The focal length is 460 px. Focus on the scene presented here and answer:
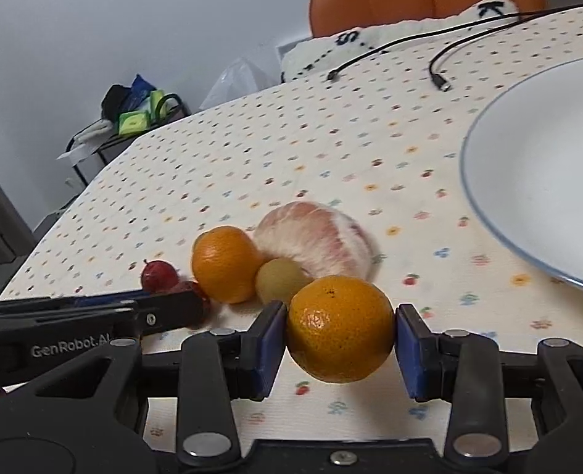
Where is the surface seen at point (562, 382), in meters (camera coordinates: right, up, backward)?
(0.047, -0.027, -0.069)

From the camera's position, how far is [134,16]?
5.763 ft

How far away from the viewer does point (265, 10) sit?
1643mm

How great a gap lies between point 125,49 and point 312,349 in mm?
2089

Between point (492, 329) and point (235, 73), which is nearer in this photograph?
point (492, 329)

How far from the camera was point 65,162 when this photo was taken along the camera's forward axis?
6.647 feet

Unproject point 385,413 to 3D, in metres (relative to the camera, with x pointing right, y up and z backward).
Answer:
(0.035, -0.069, -0.167)

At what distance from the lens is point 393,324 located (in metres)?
0.132

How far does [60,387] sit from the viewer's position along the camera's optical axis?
7.7cm

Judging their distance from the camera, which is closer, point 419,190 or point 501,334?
point 501,334

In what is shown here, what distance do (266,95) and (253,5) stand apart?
1.325 m

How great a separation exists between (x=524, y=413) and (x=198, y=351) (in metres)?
0.108

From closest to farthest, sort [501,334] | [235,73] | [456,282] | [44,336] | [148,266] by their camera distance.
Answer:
[44,336] < [501,334] < [456,282] < [148,266] < [235,73]

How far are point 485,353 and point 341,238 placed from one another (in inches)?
6.01

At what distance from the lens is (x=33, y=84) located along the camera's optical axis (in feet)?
6.880

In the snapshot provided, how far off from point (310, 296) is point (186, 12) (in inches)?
74.13

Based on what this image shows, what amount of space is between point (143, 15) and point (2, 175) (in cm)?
146.0

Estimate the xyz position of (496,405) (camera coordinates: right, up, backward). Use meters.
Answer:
(0.033, -0.028, -0.067)

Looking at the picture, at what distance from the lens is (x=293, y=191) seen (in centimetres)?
32.7

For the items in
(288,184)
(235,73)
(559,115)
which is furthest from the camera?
(235,73)

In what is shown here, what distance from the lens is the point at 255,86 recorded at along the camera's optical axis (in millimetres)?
1616

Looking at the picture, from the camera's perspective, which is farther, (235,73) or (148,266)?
(235,73)

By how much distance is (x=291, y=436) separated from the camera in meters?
0.176
